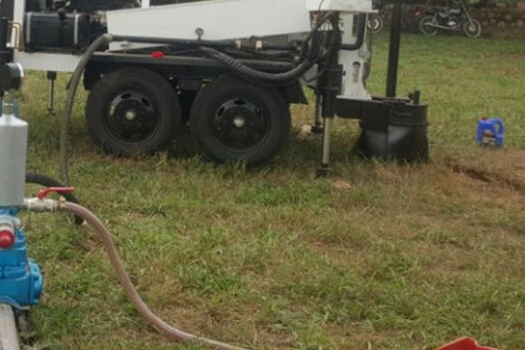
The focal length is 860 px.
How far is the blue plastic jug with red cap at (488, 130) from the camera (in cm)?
780.5
